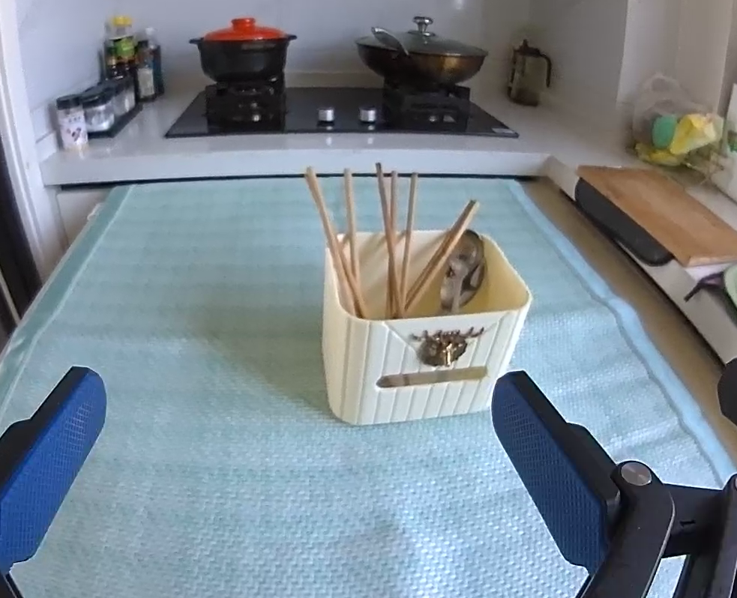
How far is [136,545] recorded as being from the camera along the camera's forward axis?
0.284 m

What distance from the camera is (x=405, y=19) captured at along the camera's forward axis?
116.7 centimetres

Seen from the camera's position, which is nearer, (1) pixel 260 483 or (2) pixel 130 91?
(1) pixel 260 483

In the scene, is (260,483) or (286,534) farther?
(260,483)

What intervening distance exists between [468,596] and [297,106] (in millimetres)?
1034

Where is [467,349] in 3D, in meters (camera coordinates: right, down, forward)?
(0.080, 0.041, 0.366)

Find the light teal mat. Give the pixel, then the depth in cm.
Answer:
[226,480], 34.7 cm

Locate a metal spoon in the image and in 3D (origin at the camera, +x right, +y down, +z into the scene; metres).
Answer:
(462,267), at (0.093, -0.030, 0.451)

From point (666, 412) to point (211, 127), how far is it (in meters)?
0.924

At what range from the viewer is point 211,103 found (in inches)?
36.38

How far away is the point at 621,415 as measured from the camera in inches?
16.74

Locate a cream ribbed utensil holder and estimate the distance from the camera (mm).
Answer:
[424,345], 352 mm

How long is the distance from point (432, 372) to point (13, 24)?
33.70 inches

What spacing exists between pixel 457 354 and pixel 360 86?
110.4 centimetres

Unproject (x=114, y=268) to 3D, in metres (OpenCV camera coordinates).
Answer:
(-0.342, -0.035, 0.560)

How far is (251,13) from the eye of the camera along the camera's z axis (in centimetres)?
108.8

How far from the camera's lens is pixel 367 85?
1.251 meters

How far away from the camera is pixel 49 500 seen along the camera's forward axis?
0.236 ft

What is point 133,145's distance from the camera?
786 millimetres

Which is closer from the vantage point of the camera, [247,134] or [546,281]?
[546,281]
